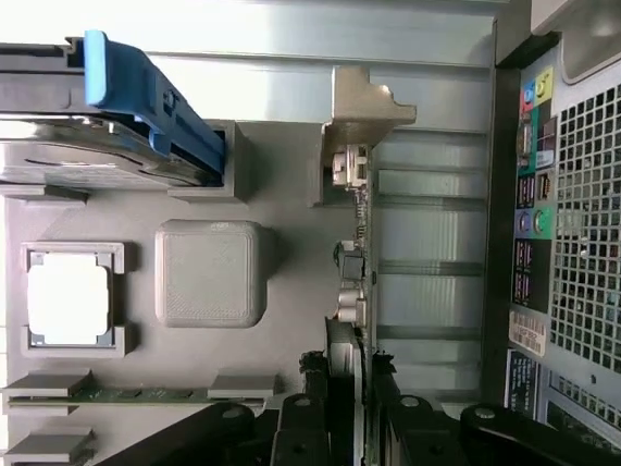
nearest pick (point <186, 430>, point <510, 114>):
point <186, 430>
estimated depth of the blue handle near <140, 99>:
4.1 in
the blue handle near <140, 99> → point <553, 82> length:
7.7 in
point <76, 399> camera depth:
9.1 in
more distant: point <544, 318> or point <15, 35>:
point <15, 35>
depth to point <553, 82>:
8.1 in
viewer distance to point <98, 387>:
9.9 in
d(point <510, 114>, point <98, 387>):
11.3 in
